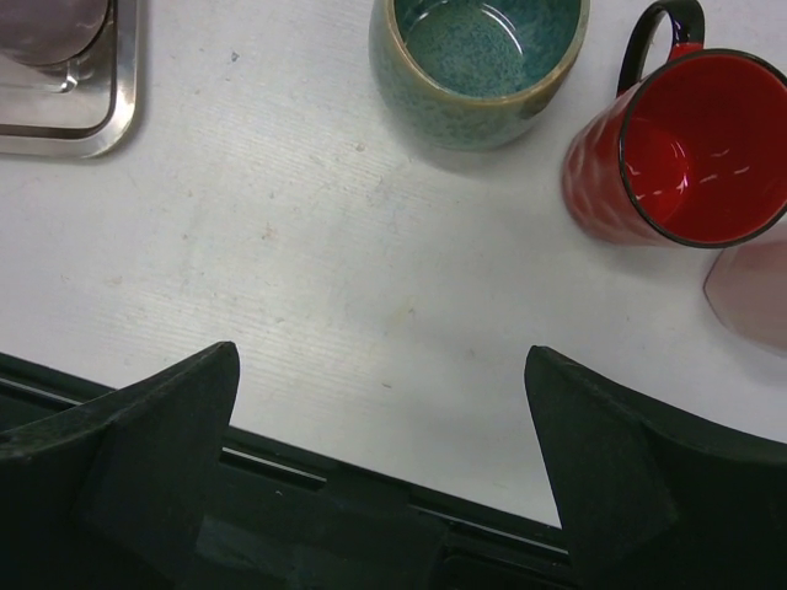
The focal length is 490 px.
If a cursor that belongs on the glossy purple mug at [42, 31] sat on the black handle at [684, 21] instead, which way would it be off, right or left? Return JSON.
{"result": "right"}
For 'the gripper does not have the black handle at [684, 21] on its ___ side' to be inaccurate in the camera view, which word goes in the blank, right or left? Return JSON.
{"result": "right"}
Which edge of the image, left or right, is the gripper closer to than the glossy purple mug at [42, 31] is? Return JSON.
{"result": "right"}
